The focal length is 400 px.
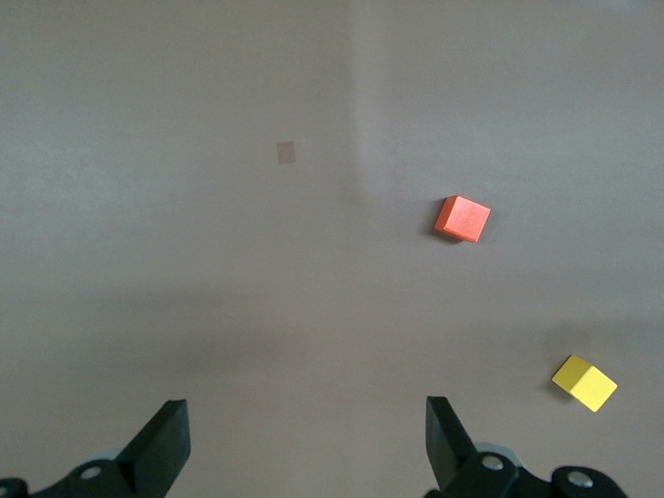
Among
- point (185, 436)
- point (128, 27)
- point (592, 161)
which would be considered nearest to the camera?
point (185, 436)

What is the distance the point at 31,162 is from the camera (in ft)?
1.796

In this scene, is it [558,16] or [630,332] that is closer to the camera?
[558,16]

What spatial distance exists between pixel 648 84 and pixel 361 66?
0.409 metres

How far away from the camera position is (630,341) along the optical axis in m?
0.599

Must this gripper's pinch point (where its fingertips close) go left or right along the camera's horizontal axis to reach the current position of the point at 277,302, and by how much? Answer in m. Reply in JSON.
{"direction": "left", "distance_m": 0.072}

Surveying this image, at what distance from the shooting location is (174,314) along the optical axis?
0.573 m

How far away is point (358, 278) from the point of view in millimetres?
577

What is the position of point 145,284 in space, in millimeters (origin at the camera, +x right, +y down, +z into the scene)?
(-269, 44, 568)

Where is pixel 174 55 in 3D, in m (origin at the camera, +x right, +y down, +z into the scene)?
(-0.218, -0.269, 0.541)

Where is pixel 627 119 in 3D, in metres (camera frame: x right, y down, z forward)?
(0.417, -0.191, 0.569)

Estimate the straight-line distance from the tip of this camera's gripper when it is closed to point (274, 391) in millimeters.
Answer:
453

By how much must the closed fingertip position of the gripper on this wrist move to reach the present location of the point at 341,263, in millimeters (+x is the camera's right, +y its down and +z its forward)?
(20, -49, 410)

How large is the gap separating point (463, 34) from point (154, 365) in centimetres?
64.0

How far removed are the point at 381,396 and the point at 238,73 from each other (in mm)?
503

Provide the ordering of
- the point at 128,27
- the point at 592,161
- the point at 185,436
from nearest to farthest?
the point at 185,436 → the point at 128,27 → the point at 592,161

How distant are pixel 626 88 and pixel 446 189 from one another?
0.957ft

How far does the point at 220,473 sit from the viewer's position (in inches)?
23.49

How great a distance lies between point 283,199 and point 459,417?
1.359 ft

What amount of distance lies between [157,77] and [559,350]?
696mm

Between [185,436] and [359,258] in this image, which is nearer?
[185,436]

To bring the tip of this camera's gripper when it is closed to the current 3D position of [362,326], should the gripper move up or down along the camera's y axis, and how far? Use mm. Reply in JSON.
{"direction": "down", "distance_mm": 43}

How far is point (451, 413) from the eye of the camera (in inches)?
5.32

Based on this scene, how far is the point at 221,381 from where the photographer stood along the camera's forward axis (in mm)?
584

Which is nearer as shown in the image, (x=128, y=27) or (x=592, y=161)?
(x=128, y=27)

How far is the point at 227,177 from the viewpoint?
558 millimetres

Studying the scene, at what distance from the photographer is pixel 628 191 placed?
578 millimetres
